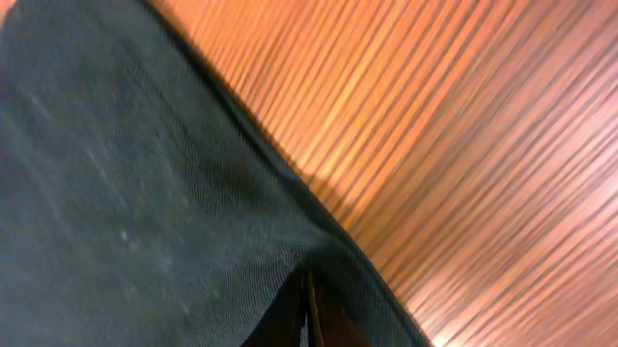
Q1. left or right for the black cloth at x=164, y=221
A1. The answer is left.

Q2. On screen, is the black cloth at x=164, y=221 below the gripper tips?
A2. No.

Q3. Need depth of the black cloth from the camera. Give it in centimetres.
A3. The camera is 10.6 cm from the black cloth.

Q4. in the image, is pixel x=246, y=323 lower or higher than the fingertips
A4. In the image, pixel x=246, y=323 appears lower than the fingertips.

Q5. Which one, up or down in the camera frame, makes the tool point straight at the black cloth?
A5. Up in the wrist-cam view.

